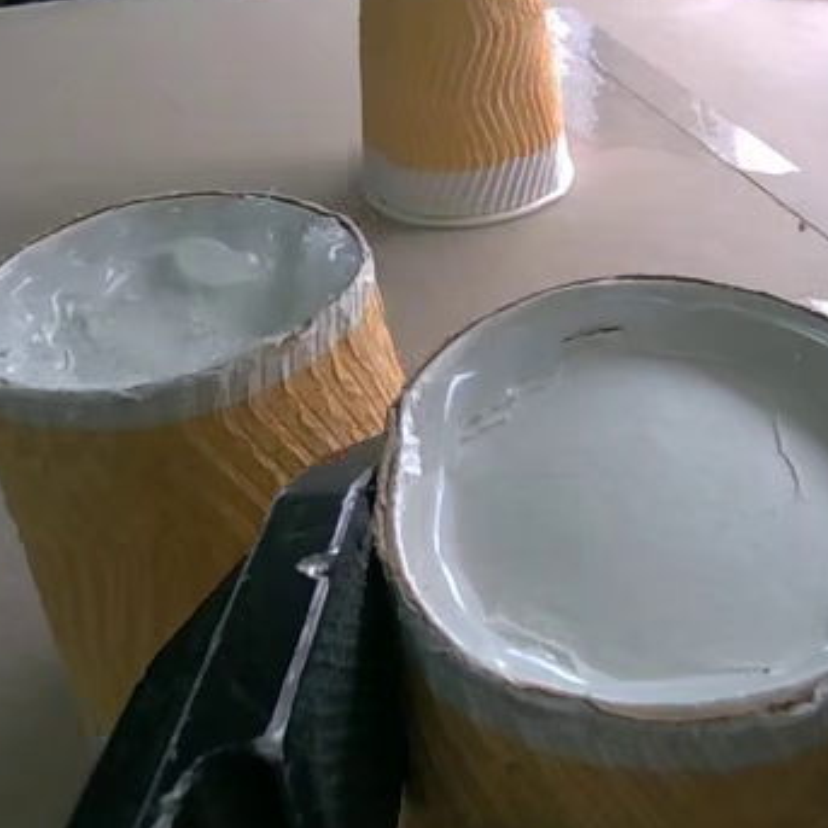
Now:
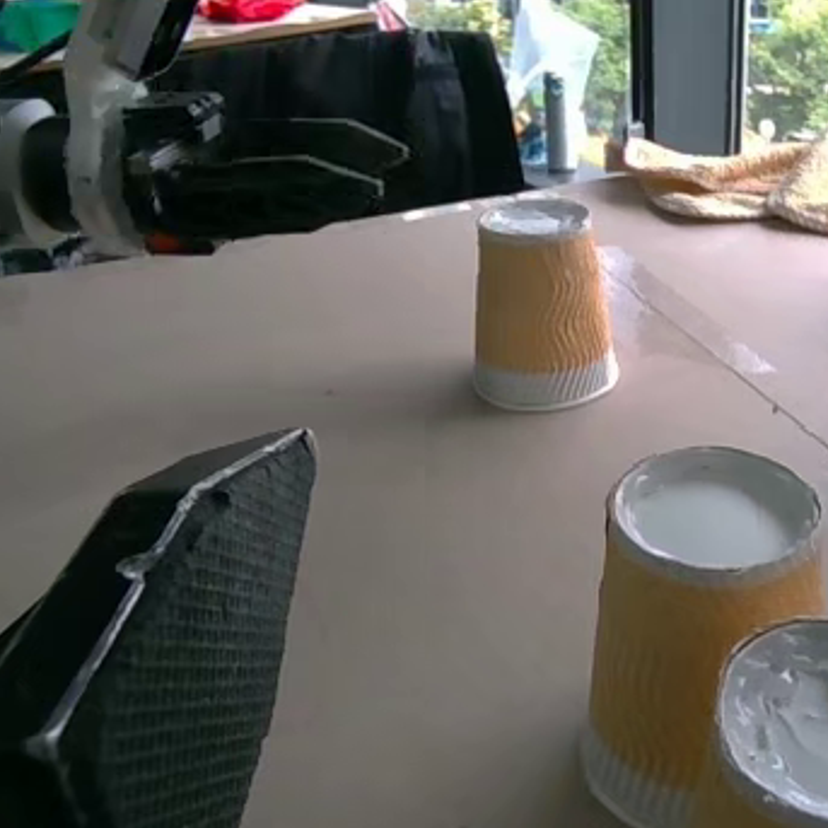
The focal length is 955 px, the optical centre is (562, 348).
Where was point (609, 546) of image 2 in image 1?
hidden
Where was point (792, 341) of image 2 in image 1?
[818, 131]
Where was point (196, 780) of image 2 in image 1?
on the gripper
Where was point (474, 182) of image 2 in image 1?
out of view
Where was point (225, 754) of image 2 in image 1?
on the gripper
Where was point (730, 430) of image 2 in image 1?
[738, 256]
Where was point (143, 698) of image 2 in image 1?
on the gripper
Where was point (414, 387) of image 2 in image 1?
[275, 192]
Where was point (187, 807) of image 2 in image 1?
on the gripper
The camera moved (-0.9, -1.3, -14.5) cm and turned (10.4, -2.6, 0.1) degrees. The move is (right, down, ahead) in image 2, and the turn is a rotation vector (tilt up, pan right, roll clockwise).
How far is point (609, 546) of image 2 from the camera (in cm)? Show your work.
Match in image 1: hidden, so can't triangulate
Estimated depth: about 24.9 cm
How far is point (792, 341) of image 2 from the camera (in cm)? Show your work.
Match in image 1: (818, 131)
Lens distortion: small
Without the rotation = (818, 131) rotated by (-10.4, 2.6, -0.1) degrees = (858, 306)
Disparity in x = 858 - 792 = 66 px
Pixels from centre = 858 - 562 = 296 px
Depth = (focal length * move right - pixels from centre * move ahead) / disparity = (955 * (-0.9) - 296 * (-14.5)) / 66 = (-859.5 - (-4292)) / 66 = 3432.5 / 66 = 52.0 cm
